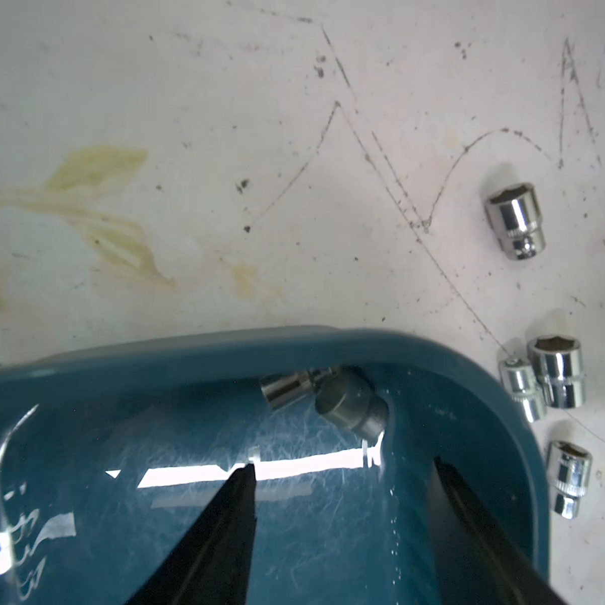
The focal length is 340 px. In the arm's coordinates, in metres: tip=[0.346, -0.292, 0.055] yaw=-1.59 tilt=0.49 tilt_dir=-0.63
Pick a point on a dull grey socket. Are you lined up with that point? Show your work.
Dull grey socket: pixel (351, 406)
Spot straight below the gripper: (315, 426)
Error right in the image ≈ 0.009 m
Error up in the image ≈ 0.012 m
Image right, in the arm's axes = (cos(yaw), sin(yaw)) = (cos(-1.59), sin(-1.59)) = (-0.019, -1.000)
Image up, in the arm's axes = (-sin(yaw), cos(yaw)) = (1.000, -0.019)
Move = error right · image right + error up · image up = 0.009 · (-0.019, -1.000) + 0.012 · (1.000, -0.019) = (0.012, -0.009) m
Target = tip + move = (0.346, -0.292) + (0.012, -0.009) = (0.358, -0.301) m
Length of the move = √(0.012² + (-0.009)²) = 0.015 m
Lined up (within 0.02 m)? 0.015 < 0.02, so yes
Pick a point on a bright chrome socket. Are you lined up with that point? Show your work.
Bright chrome socket: pixel (290, 389)
Spot straight below the gripper: (315, 426)
Error right in the image ≈ -0.010 m
Error up in the image ≈ 0.016 m
Image right, in the arm's axes = (cos(yaw), sin(yaw)) = (cos(-1.59), sin(-1.59)) = (-0.019, -1.000)
Image up, in the arm's axes = (-sin(yaw), cos(yaw)) = (1.000, -0.019)
Move = error right · image right + error up · image up = -0.010 · (-0.019, -1.000) + 0.016 · (1.000, -0.019) = (0.016, 0.010) m
Target = tip + move = (0.346, -0.292) + (0.016, 0.010) = (0.362, -0.282) m
Length of the move = √(0.016² + 0.010²) = 0.019 m
Lined up (within 0.02 m)? 0.019 < 0.02, so yes
